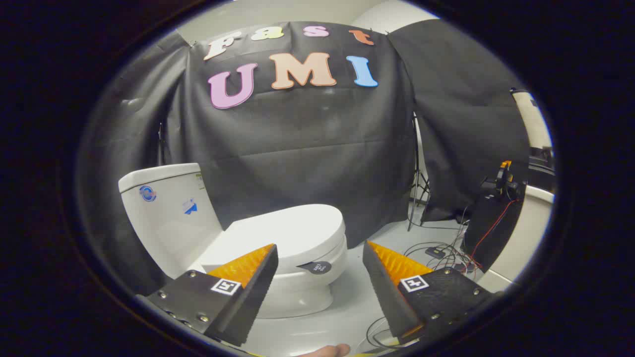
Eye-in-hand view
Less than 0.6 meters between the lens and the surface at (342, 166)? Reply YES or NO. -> NO
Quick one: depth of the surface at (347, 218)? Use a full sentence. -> The surface at (347, 218) has a depth from the camera of 0.919 meters.
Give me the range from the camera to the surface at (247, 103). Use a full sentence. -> The surface at (247, 103) is at a depth of 0.696 meters.
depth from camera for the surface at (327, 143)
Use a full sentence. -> From the look of it, the surface at (327, 143) is 0.809 meters from the camera.
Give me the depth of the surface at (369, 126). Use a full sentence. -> The surface at (369, 126) appears at a camera distance of 0.816 meters.
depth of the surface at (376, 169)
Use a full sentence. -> In camera coordinates, the surface at (376, 169) has a depth of 0.882 meters.
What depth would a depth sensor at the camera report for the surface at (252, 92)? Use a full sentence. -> The range from the camera to the surface at (252, 92) is 0.679 meters.
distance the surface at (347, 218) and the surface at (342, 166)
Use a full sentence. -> The distance from the surface at (347, 218) to the surface at (342, 166) is 0.350 meters.
